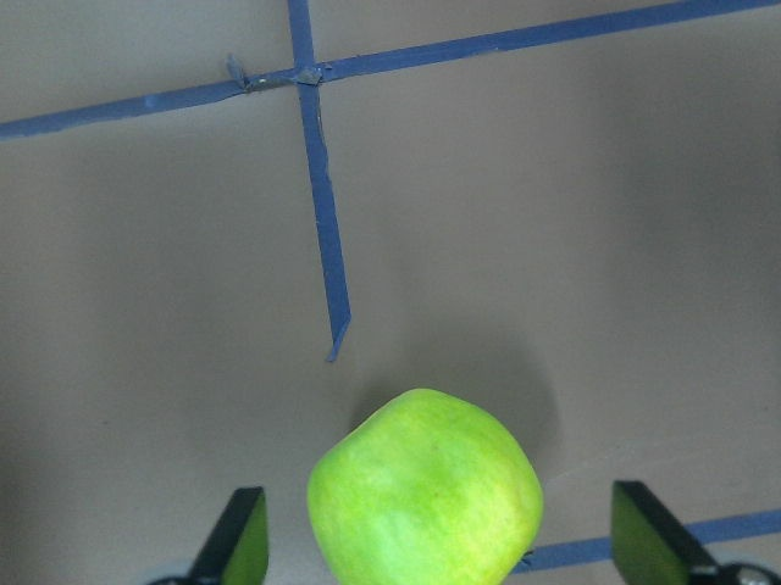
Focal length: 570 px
Operator: how far is the hand from the lime green apple at the finger tips
[centimetres]
Robot: 4.0
